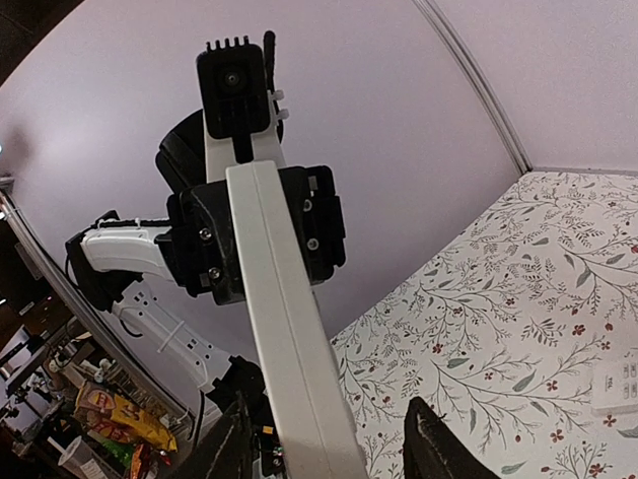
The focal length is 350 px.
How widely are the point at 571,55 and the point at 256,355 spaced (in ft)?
2.834

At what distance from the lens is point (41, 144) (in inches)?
22.32

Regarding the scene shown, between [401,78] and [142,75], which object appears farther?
[401,78]

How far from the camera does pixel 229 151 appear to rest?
0.624 feet

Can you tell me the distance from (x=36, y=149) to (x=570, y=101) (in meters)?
1.100

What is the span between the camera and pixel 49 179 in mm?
584

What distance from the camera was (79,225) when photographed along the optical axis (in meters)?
0.613

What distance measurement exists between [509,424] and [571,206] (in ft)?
1.334

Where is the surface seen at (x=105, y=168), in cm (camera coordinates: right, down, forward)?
(-43.6, -14.3, 60.7)

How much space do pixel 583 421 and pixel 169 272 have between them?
1.437 feet

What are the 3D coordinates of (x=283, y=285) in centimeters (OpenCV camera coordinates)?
(-1.0, 1.3, 9.9)

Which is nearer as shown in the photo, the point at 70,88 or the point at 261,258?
the point at 261,258

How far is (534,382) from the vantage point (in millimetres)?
311

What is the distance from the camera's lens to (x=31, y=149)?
56.4cm

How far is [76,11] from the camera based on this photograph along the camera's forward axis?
1.716 feet

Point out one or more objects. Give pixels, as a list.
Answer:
- remote control (627, 386)

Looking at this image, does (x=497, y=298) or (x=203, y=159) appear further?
(x=497, y=298)

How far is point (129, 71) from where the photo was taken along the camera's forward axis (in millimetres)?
579
